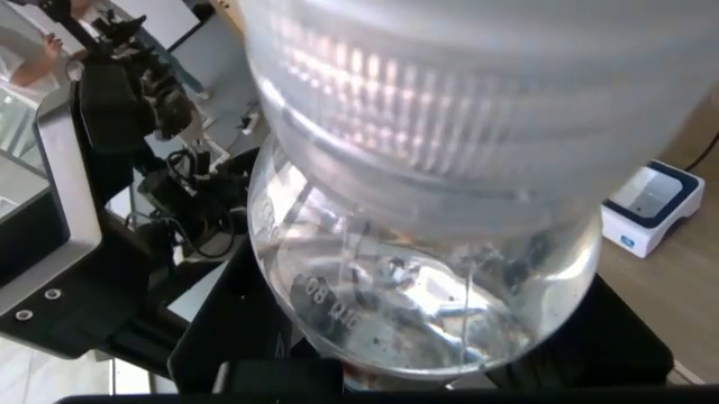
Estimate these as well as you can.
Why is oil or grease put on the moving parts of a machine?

It reduces friction, so the parts move smoothly and wear out more slowly.

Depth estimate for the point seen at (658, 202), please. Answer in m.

Its depth is about 0.481 m.

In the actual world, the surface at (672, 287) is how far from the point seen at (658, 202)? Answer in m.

About 0.114 m.

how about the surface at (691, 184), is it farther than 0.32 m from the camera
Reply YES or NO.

YES.

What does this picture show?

It shows a close-up of a clear, rounded container with a ridged lid at a black gripper, with robotic equipment in the background.

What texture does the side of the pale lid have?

Fine vertical ridges

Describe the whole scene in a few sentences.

A clear container with a pale, cloudy lid fills the middle of the view, held close to the camera above black gripper parts. On the left there is a black and silver machine with cables, and parts of people can be seen behind it. On the right, a small white device with a dark-rimmed top sits on a brown surface.

